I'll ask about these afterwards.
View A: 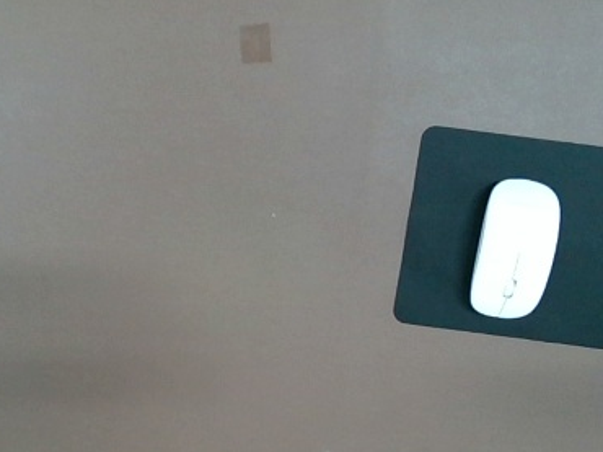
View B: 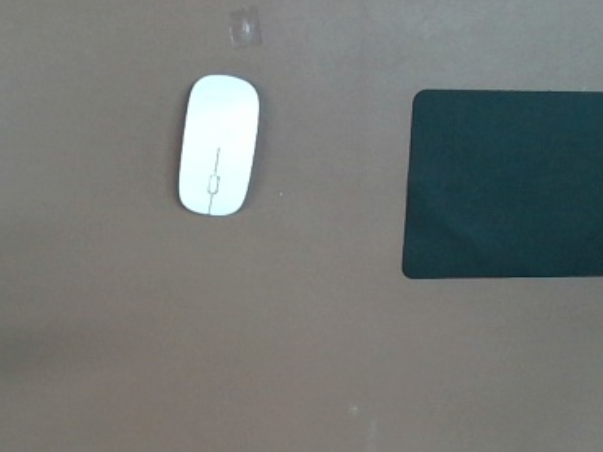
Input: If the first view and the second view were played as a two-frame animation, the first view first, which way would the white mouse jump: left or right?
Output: Left.
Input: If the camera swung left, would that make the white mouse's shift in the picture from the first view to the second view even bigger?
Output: No.
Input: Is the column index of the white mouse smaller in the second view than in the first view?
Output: Yes.
